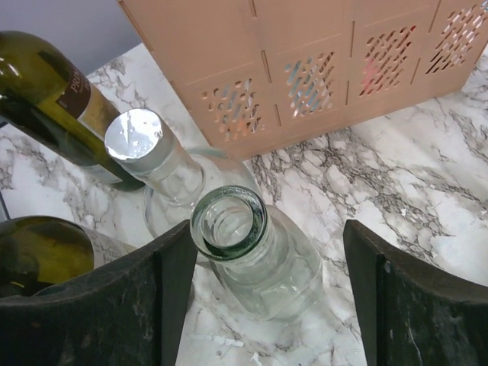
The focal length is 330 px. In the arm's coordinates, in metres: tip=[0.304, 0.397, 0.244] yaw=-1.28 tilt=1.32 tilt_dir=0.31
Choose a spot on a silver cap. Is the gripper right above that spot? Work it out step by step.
Silver cap: pixel (141, 141)
Where the gripper would land: (272, 227)
Offset right in the picture ≈ -0.067 m
Offset up in the picture ≈ 0.046 m
Picture right, in the arm's axes = (cos(yaw), sin(yaw)) = (cos(-1.28), sin(-1.28)) = (0.287, -0.958)
Picture up, in the arm's axes = (-sin(yaw), cos(yaw)) = (0.958, 0.287)
Move = offset right * picture right + offset up * picture up = -0.067 * (0.287, -0.958) + 0.046 * (0.958, 0.287) = (0.025, 0.077) m
New position = tip + move = (0.304, 0.397) + (0.025, 0.077) = (0.329, 0.474) m
Distance to move = sqrt(0.025^2 + 0.077^2) = 0.081 m
Lined up (within 0.02 m)? 0.081 >= 0.02, so no
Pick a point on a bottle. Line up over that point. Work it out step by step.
Bottle: pixel (24, 81)
Where the gripper would land: (272, 227)
Offset right in the picture ≈ -0.201 m
Offset up in the picture ≈ 0.137 m
Picture right, in the arm's axes = (cos(yaw), sin(yaw)) = (cos(-1.28), sin(-1.28)) = (0.287, -0.958)
Picture up, in the arm's axes = (-sin(yaw), cos(yaw)) = (0.958, 0.287)
Move = offset right * picture right + offset up * picture up = -0.201 * (0.287, -0.958) + 0.137 * (0.958, 0.287) = (0.074, 0.232) m
New position = tip + move = (0.304, 0.397) + (0.074, 0.232) = (0.378, 0.629) m
Distance to move = sqrt(0.074^2 + 0.232^2) = 0.244 m
Lined up to begin with (within 0.02 m)? 0.244 >= 0.02, so no
